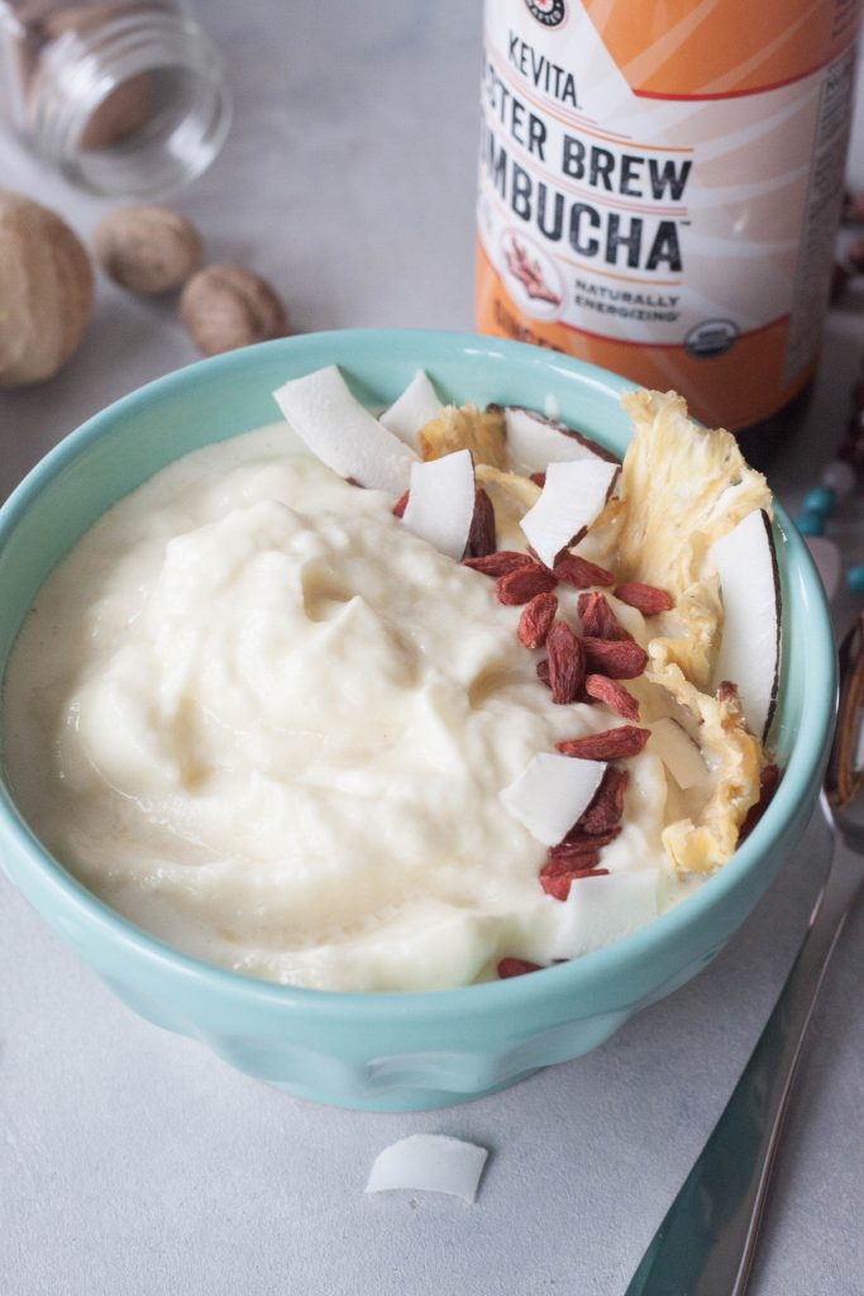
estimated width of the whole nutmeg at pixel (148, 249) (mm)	19
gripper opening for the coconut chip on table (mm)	9
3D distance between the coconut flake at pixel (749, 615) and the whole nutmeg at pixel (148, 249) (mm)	195
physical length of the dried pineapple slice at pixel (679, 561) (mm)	80
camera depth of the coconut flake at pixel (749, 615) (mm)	373
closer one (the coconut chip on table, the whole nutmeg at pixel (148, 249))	coconut chip on table
